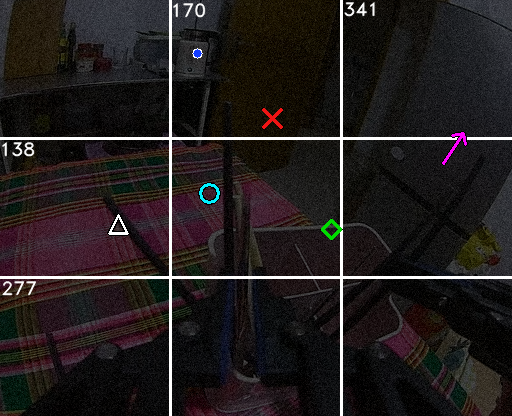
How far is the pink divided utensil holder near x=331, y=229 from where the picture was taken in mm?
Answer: 216 mm
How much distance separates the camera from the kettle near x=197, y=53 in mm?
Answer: 1054 mm
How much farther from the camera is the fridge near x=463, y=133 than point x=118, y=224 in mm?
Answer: 382 mm
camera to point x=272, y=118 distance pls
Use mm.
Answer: 1774 mm
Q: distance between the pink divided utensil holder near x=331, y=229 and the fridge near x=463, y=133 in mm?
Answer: 883 mm
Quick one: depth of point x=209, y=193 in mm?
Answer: 446 mm
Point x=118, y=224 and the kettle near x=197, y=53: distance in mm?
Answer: 1027 mm
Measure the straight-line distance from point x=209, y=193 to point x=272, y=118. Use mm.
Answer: 1467 mm
